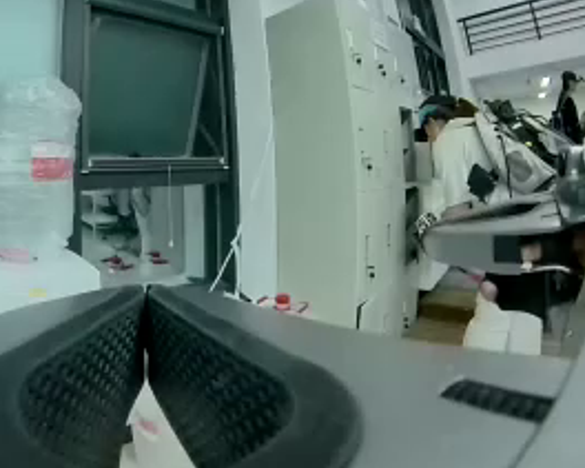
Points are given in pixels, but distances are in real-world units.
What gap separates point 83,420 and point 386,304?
1881mm

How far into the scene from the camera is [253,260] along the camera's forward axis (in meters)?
1.827

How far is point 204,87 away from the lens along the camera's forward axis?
68.09 inches

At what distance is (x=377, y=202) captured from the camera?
1.651 m

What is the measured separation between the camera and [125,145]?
1.364 meters

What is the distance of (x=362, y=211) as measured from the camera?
1.512m

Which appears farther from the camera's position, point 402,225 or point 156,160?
point 402,225

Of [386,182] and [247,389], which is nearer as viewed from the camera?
[247,389]

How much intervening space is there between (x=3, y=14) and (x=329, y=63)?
1.423m

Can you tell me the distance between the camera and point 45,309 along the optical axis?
83mm

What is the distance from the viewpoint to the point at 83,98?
107.6 centimetres

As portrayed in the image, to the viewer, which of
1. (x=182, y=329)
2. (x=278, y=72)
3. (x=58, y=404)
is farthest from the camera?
(x=278, y=72)

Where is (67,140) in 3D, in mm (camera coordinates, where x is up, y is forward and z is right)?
(198, 648, -518)

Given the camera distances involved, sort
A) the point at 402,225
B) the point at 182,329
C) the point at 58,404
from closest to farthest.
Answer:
the point at 58,404, the point at 182,329, the point at 402,225

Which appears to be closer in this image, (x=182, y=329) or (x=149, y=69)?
(x=182, y=329)

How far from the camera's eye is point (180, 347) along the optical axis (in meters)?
0.099

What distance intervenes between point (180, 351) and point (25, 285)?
718 millimetres

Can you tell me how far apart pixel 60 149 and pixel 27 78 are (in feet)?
0.634

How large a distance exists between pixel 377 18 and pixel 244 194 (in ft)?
3.881

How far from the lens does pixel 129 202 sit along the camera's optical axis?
5.647 feet

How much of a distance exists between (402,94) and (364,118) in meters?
0.569

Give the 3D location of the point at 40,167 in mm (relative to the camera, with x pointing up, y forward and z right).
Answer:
(118, 592, -542)

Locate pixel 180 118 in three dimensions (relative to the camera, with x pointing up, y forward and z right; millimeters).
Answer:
(594, 1640, -562)
